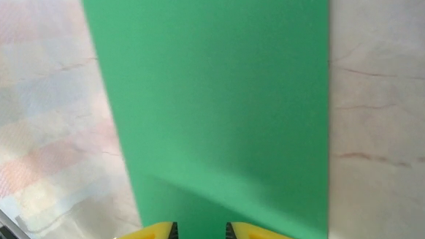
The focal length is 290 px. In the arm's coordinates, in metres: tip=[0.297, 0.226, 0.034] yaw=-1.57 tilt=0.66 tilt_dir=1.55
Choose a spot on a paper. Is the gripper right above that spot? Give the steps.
Paper: pixel (215, 98)
Going straight down, the gripper lands at: (240, 197)
Error right in the image ≈ -0.012 m
Error up in the image ≈ 0.038 m
Image right, in the arm's axes = (cos(yaw), sin(yaw)) = (cos(-1.57), sin(-1.57)) = (0.001, -1.000)
Image up, in the arm's axes = (-sin(yaw), cos(yaw)) = (1.000, 0.001)
Move = error right · image right + error up · image up = -0.012 · (0.001, -1.000) + 0.038 · (1.000, 0.001) = (0.038, 0.012) m
Goal = tip + move = (0.297, 0.226) + (0.038, 0.012) = (0.335, 0.238) m
Distance to move = √(0.038² + 0.012²) = 0.040 m
Lined up (within 0.02 m)? 0.040 ≥ 0.02, so no
